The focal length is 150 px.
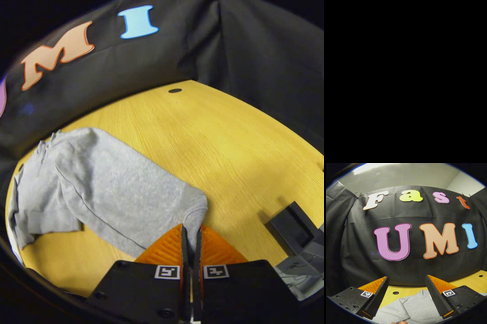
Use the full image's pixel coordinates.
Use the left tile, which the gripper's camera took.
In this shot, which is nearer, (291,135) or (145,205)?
(145,205)

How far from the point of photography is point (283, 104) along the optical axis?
0.47m

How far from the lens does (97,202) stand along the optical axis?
233 millimetres

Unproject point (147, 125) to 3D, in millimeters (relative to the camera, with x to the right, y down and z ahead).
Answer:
(-44, -112, 382)

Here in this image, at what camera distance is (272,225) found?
126mm

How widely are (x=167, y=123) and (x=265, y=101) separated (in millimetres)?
606

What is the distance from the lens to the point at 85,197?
0.23 meters

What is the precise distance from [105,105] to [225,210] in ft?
2.31

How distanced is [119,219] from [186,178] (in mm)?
133

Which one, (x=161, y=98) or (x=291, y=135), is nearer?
(x=291, y=135)

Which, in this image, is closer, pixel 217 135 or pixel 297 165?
pixel 297 165

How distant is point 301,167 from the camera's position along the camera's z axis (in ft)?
0.58

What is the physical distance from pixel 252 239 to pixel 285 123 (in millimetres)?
736

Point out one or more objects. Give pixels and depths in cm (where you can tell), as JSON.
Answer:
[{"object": "pale wooden desk", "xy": [218, 148], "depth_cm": 26.2}, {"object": "dark block-shaped fixture", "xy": [294, 229]}]

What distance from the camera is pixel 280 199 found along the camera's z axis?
0.518ft

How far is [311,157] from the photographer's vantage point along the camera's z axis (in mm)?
182

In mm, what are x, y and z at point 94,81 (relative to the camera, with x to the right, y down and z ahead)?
(-328, -403, 495)

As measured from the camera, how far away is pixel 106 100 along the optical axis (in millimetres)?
599
